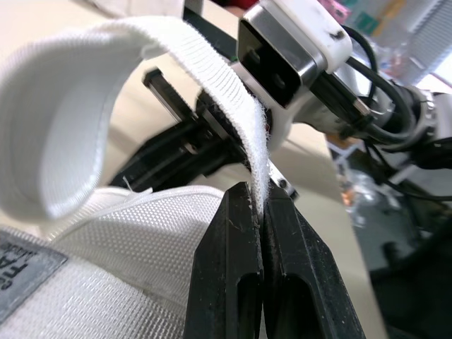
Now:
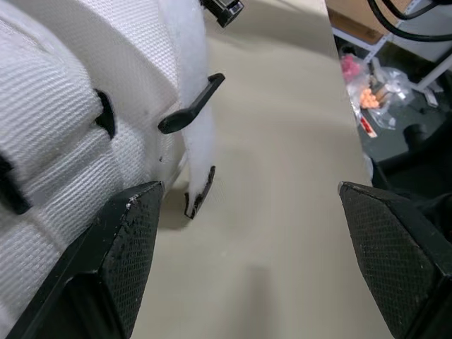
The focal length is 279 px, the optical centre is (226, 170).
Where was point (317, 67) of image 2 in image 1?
[330, 214]
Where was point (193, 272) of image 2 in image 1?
out of view
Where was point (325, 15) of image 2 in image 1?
[328, 157]
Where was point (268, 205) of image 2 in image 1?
out of view
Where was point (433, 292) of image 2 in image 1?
on the gripper
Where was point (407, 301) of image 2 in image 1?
on the gripper
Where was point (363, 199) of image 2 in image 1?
on the gripper
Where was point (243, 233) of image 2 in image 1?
out of view
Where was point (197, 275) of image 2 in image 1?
out of view
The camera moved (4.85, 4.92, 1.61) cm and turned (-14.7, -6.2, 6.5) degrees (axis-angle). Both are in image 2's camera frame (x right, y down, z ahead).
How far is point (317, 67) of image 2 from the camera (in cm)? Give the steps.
Match in image 1: (330, 214)
Lens distortion: small
Corrected for the turn = (330, 214) rotated by (14.7, 6.2, -6.5) degrees = (366, 128)
Disparity in y = 128 − 67 = 61 px
Pixels from centre = 128 − 170 = -42 px
Depth = (focal length × move down − pixels from centre × move ahead) ÷ disparity = (279 × 4.92 − (-42) × 1.61) ÷ 61 = (1372.68 − (-67.62)) ÷ 61 = 1440.3 ÷ 61 = 23.6 cm
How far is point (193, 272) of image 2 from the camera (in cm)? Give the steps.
Match in image 1: out of view, so can't triangulate
Depth by eye ≈ 11.4 cm
